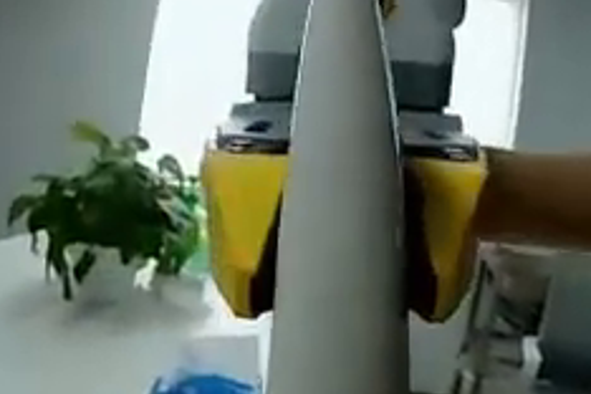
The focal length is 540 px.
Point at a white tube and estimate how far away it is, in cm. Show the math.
Position in the image: (337, 354)
Opposite edges: (274, 322), (405, 322)
Size in the image = 405 - 274 = 131 px
True size ~ 2.3 cm
Depth = focal length * true size / size in the image = 540 * 2.3 / 131 = 9.5 cm
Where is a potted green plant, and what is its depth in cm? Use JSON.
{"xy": [119, 215], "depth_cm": 95.2}
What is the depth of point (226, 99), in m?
2.48
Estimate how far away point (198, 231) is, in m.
1.15
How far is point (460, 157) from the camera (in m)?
0.15
